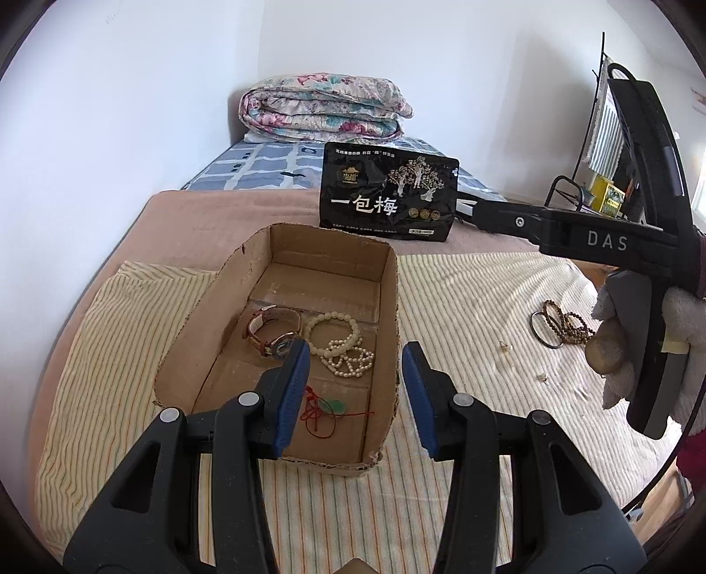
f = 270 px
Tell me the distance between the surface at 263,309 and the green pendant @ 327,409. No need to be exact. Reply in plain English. Approximately 123 millimetres.
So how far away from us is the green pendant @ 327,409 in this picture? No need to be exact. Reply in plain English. It's 217 millimetres away.
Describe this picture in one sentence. A gripper's two jaws point towards an open cardboard box of jewellery on a striped cloth, with a black packet behind it, a folded floral quilt in the background and another hand-held gripper on the right.
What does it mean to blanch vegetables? Boil briefly, then cool quickly
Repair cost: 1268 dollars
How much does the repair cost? The repair costs 1268 dollars.
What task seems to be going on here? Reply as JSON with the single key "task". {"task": "sorting jewellery with grippers, likely into a cardboard box"}
